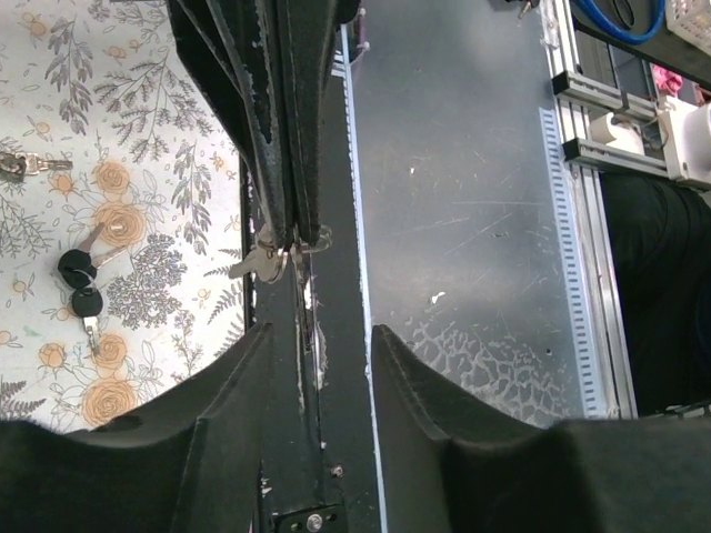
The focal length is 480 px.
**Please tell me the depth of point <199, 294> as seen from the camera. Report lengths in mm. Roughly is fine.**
418 mm from the camera.

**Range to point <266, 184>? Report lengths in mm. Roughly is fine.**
Close to 116 mm.

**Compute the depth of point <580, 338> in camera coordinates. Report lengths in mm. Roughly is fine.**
About 686 mm.

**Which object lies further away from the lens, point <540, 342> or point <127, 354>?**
Point <540, 342> is the farther one.

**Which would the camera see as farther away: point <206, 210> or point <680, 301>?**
Point <680, 301>, it's more distant.

